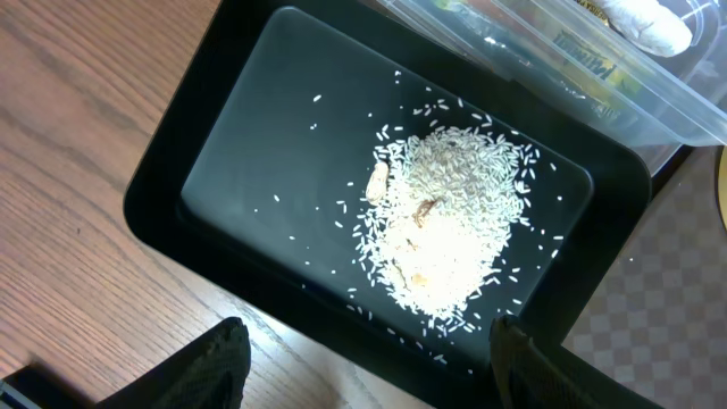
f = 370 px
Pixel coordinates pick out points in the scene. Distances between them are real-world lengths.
distance from the spot at 231,283 to the spot at 529,108 is roughly 21.2 cm
The spot at 142,292 and the spot at 284,265 are 10.9 cm apart.
The depth of the spot at 231,283 is 22.7 cm.
For the spot at 529,108 versus the spot at 284,265, closer to the camera is the spot at 529,108.
